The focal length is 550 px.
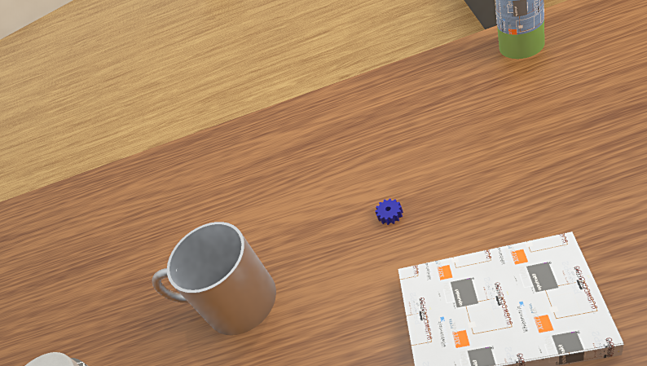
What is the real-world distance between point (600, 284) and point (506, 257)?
0.086 metres

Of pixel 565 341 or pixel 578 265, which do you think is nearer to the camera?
pixel 565 341

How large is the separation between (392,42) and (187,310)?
179.2 cm

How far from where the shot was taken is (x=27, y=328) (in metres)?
0.703

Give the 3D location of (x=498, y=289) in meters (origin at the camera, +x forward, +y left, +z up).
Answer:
(0.522, -0.165, -0.101)

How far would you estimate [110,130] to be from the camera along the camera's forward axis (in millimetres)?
2438

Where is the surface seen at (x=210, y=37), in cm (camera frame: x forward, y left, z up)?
(273.3, 56.2, 72.5)

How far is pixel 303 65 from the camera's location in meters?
2.313

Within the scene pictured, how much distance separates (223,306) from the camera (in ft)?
1.836

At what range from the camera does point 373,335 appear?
1.812 ft

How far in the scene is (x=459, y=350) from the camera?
49.4 centimetres

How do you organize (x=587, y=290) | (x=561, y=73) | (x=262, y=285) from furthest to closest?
(x=561, y=73)
(x=262, y=285)
(x=587, y=290)

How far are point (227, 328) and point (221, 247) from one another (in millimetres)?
90

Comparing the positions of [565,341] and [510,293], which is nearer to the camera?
[565,341]

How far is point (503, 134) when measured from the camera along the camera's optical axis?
0.679 meters

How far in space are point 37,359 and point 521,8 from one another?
2.194ft

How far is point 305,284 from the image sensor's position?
61.9 cm
